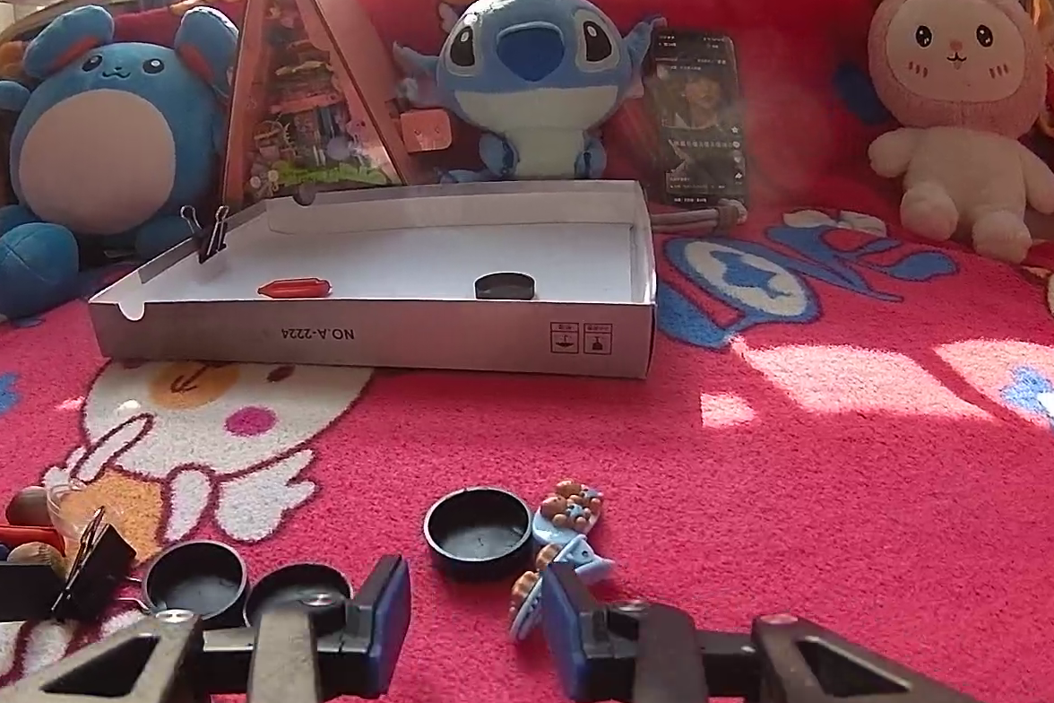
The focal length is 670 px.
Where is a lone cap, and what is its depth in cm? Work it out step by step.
Pixel: (479, 533)
Edges: (424, 535), (532, 532)
Size in the image = sqrt((532 - 424)**2 + (535 - 532)**2) = 108 px
True size ~ 3.3 cm
Distance = focal length * true size / size in the image = 670 * 3.3 / 108 = 20.5 cm
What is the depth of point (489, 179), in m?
0.490
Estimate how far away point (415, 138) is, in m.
0.507
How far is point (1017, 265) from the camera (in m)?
0.354
